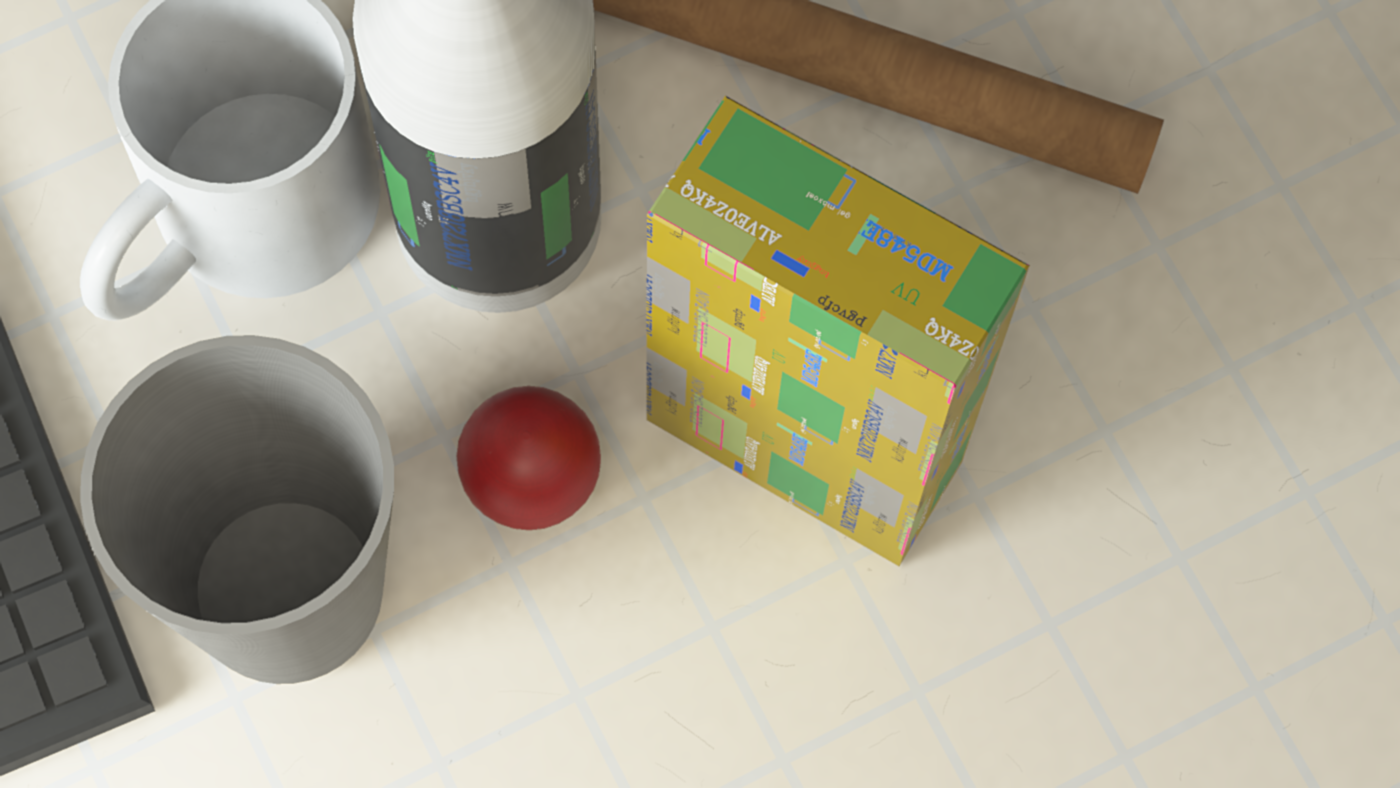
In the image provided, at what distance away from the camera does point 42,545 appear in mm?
883

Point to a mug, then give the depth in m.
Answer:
(232,127), 0.942 m

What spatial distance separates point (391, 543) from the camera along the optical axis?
2.962 ft

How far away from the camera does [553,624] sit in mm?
896

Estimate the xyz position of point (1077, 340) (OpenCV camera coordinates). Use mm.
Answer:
(119, -17, 928)

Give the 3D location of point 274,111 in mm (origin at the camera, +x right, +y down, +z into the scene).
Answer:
(-137, -91, 944)

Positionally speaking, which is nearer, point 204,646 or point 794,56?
point 204,646

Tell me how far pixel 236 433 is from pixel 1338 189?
0.36 metres

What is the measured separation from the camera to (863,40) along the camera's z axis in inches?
36.70

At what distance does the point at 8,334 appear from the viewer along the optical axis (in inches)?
36.31

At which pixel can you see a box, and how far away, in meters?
(819, 328), 0.757 meters

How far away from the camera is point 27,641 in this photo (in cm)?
87.7

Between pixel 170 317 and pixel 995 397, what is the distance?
0.26 metres

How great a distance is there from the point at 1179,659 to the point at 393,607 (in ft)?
0.79

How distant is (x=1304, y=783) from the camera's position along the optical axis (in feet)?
2.90

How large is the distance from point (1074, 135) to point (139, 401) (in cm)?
30.9

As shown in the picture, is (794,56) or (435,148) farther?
(794,56)

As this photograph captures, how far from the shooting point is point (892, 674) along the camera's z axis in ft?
2.93
